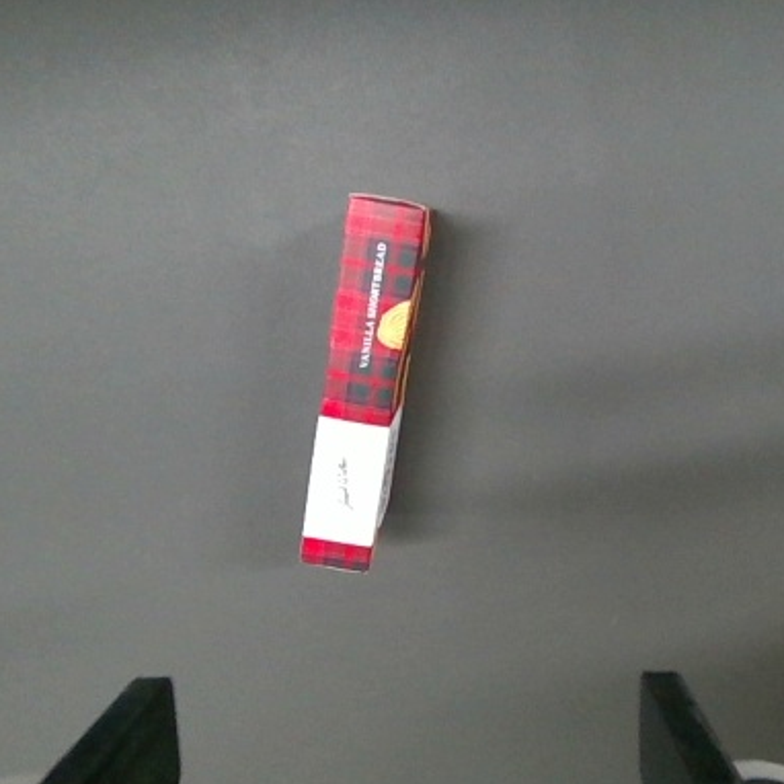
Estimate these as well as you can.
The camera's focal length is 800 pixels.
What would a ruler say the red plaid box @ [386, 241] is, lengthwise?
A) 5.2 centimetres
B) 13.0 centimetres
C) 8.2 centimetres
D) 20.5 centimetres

D)

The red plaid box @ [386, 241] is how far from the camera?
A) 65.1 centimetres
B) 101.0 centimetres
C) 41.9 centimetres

C)

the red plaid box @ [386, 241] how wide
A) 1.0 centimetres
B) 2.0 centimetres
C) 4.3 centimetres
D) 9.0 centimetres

C)

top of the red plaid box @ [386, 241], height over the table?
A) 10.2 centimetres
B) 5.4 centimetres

A)

